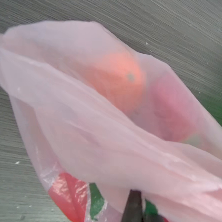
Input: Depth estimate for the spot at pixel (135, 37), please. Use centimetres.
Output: 25.8 centimetres.
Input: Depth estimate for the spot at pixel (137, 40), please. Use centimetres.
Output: 25.9 centimetres.
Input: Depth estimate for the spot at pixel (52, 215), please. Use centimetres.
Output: 20.7 centimetres.
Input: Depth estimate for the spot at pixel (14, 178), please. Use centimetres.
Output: 20.0 centimetres.
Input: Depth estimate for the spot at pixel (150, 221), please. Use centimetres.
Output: 6.9 centimetres.
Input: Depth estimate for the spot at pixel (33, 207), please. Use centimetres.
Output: 20.2 centimetres.
